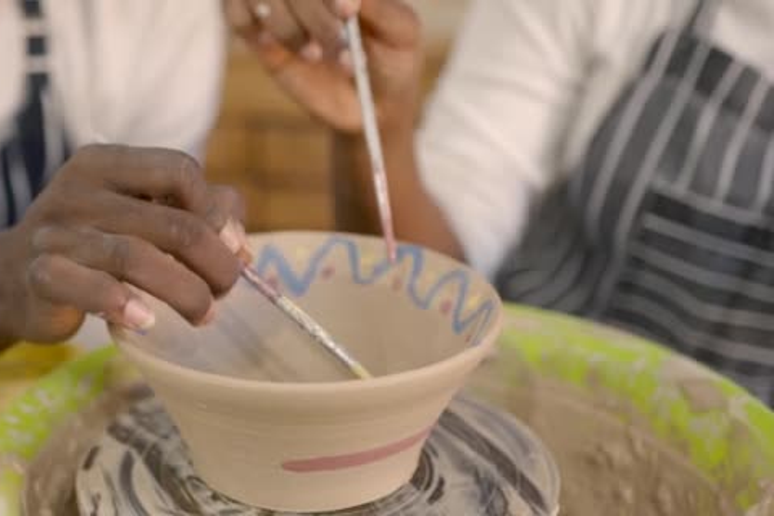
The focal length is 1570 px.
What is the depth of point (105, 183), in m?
0.71
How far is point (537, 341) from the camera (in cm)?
85.8
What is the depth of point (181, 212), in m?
0.70
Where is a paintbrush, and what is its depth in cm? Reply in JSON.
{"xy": [371, 129], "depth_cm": 81.8}
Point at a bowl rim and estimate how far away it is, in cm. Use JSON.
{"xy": [336, 386], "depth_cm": 66.6}
